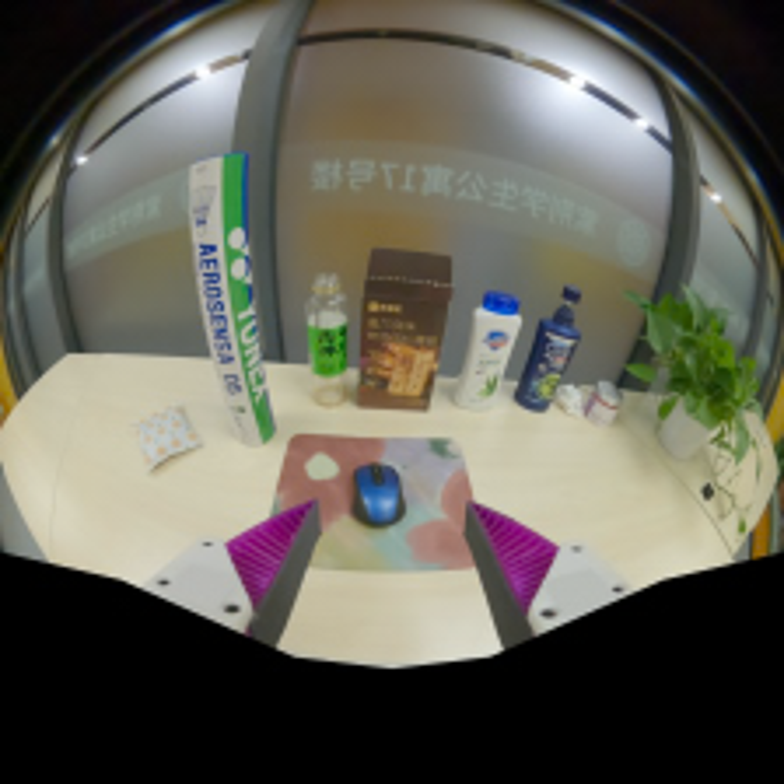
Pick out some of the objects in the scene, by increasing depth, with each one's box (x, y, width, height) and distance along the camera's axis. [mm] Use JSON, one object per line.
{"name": "shuttlecock tube", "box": [189, 154, 87, 294], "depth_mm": 210}
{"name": "blue computer mouse", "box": [354, 462, 52, 63], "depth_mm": 341}
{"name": "white tissue packet", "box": [136, 406, 67, 63], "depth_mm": 382}
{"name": "brown cardboard box", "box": [357, 248, 95, 162], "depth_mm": 388}
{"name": "colorful mouse pad", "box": [273, 434, 199, 136], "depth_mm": 400}
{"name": "clear plastic bottle", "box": [304, 273, 42, 133], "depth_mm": 402}
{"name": "white bottle", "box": [455, 290, 67, 120], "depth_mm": 424}
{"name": "dark blue bottle", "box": [514, 287, 67, 126], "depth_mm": 440}
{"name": "small white jar", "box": [584, 382, 36, 45], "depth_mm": 487}
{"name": "white tissue packet", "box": [556, 385, 28, 31], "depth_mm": 531}

